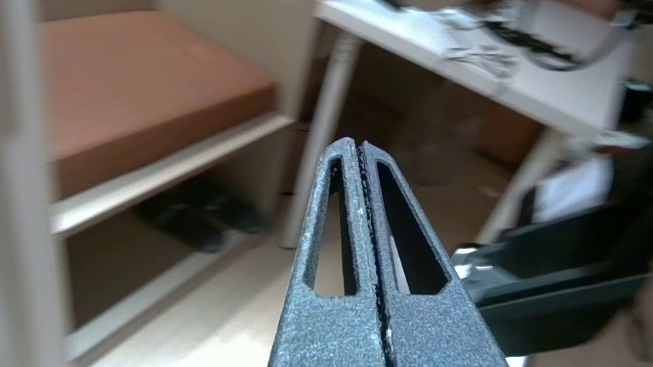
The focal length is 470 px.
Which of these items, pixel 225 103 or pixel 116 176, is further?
pixel 225 103

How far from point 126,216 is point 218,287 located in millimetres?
307

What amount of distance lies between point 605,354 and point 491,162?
2.905 feet

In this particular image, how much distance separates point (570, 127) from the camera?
77.4 centimetres

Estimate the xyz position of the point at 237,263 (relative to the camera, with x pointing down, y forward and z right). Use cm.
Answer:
(22.2, 128.2, -24.6)

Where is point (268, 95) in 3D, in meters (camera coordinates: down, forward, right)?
(-0.204, 1.088, -0.137)

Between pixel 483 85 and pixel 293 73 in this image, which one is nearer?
pixel 483 85

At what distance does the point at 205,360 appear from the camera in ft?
3.422

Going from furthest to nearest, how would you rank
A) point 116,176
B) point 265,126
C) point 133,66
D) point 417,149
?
point 417,149
point 265,126
point 133,66
point 116,176

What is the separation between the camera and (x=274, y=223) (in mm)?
1464

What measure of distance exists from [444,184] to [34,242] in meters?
1.537

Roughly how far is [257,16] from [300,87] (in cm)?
19.1

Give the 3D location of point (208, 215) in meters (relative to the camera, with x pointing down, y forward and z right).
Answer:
(0.089, 1.290, -0.330)

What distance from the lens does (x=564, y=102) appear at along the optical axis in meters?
0.813

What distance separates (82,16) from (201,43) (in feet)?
0.897

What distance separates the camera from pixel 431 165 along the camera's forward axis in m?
1.768

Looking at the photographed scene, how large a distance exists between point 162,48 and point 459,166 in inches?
46.99

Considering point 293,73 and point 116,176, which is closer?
point 116,176

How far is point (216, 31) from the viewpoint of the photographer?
3.753ft

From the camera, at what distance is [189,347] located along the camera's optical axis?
105.6 cm

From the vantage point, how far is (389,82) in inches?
86.12

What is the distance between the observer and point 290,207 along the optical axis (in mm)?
1533

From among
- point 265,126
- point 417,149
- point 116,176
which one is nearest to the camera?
point 116,176
